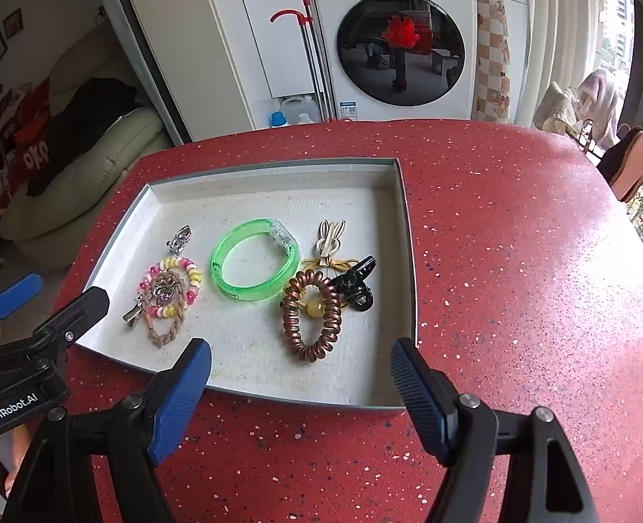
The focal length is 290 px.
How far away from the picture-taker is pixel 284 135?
370mm

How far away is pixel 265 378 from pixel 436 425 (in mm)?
138

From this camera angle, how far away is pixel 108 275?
24.1cm

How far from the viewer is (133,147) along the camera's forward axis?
2.421 ft

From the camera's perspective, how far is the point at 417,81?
93.0 centimetres

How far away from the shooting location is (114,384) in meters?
0.19

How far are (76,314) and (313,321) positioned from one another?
0.15 m

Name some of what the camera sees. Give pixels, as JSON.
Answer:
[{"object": "brown coil hair tie", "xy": [312, 316]}, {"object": "green bangle", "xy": [256, 260]}]

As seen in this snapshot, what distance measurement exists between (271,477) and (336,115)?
120.9 cm

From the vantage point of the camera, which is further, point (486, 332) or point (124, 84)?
point (124, 84)

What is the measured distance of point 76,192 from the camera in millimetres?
682

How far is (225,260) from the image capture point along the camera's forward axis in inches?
9.58

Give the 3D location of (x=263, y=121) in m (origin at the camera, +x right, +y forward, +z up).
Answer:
(-0.211, 0.994, 0.534)

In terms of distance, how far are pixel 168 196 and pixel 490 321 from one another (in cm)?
35.4

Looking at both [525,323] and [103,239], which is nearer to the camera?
[525,323]

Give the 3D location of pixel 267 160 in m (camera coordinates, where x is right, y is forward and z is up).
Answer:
(-0.065, 0.337, 0.124)

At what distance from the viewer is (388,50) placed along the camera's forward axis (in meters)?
0.84

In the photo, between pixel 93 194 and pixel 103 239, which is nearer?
pixel 103 239
